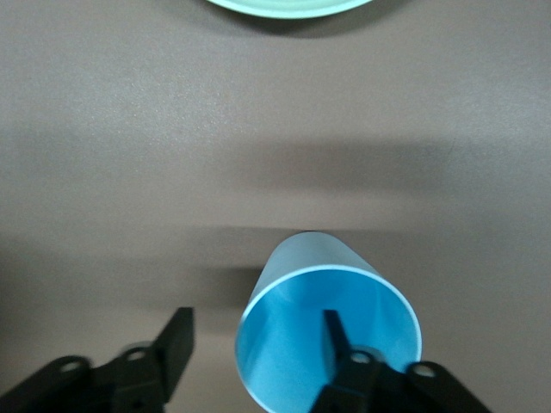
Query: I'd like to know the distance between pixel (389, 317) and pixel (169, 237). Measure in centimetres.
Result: They're about 13.8cm apart.
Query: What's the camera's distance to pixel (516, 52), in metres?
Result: Roughly 0.187m.
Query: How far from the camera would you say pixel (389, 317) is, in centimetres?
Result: That's 16.5cm.
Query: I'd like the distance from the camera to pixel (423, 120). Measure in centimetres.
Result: About 19.5cm.
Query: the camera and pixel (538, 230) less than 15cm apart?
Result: no
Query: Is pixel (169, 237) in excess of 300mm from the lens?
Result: no
